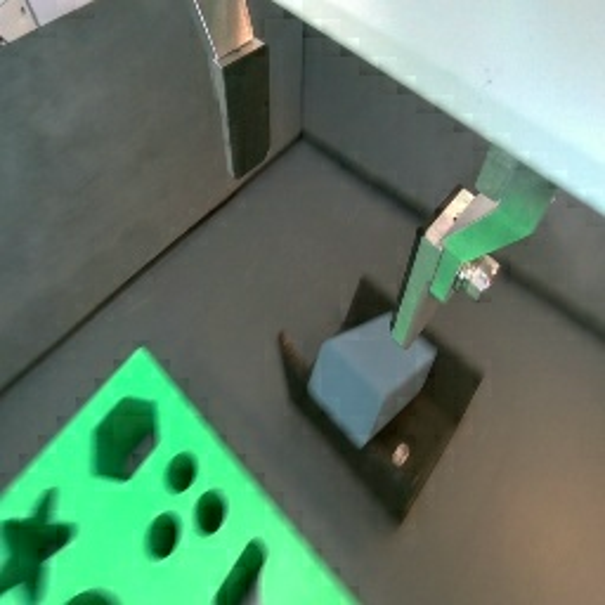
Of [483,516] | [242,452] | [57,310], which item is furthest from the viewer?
[57,310]

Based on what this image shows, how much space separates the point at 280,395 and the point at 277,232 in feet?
0.524

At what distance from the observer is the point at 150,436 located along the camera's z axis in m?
0.322

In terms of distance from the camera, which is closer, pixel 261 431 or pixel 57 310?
pixel 261 431

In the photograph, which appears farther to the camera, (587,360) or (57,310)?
(57,310)

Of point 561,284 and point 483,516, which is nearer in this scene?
point 483,516

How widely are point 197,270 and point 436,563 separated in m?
0.311

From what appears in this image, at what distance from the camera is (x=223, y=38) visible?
12.6 centimetres

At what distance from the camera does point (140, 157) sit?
41.4 cm

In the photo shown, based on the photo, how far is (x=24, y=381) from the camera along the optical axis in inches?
14.40

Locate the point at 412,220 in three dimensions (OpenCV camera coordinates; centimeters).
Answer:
(13.4, -7.2, 42.2)

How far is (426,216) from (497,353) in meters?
0.140

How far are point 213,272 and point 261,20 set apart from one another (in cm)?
26.4

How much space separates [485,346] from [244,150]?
0.927 feet

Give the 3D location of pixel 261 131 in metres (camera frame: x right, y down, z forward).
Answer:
(-0.014, -0.052, 0.148)

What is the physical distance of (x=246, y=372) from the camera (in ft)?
1.143

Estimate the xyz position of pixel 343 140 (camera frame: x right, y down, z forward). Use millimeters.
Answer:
(62, -158, 473)

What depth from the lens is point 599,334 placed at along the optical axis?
1.088 feet

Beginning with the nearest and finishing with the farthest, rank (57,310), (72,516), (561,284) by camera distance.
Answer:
(72,516)
(561,284)
(57,310)

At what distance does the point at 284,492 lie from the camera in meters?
0.293

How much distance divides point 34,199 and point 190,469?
10.54 inches

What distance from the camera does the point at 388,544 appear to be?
268mm

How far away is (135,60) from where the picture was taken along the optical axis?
41.0 centimetres
